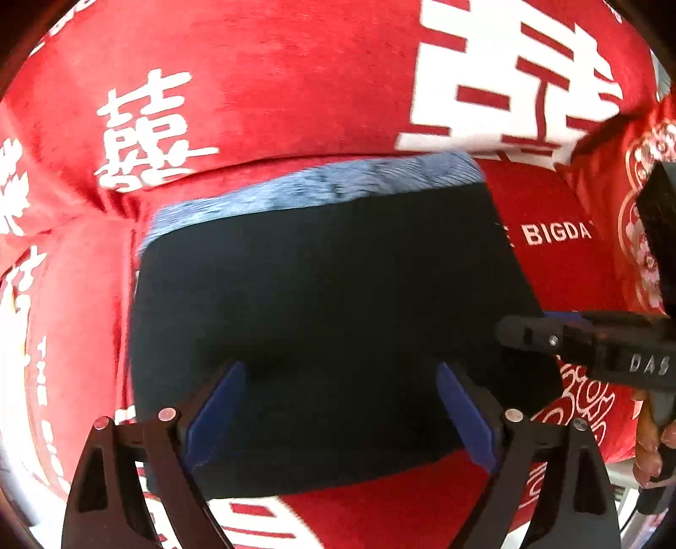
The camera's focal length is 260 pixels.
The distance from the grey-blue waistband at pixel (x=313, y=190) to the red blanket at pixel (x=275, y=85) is 11.7 cm.
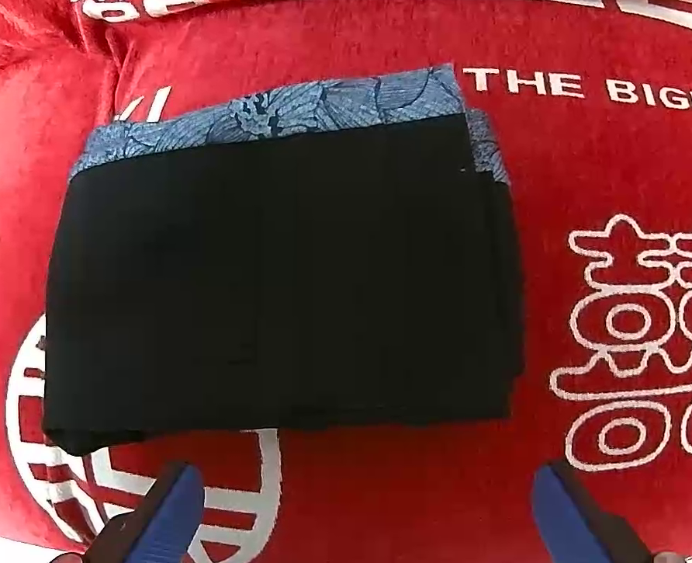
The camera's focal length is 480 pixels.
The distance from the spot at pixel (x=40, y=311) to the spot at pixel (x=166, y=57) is 26.5 cm.
